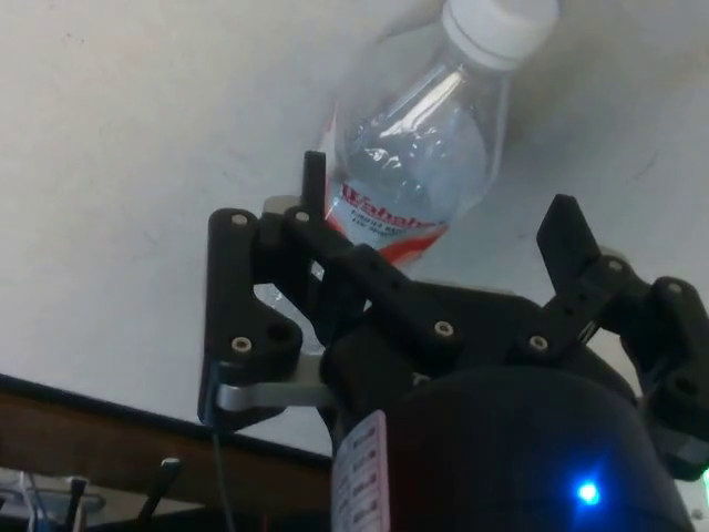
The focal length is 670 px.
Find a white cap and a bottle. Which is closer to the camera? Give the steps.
White cap: pixel (499, 33), depth ≈ 19.5 cm
Bottle: pixel (412, 143), depth ≈ 22.8 cm
Compare the depths: 19.5 < 22.8
Closer to the camera: white cap
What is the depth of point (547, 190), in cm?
33.2
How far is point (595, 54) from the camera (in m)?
0.257
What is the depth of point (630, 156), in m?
0.308
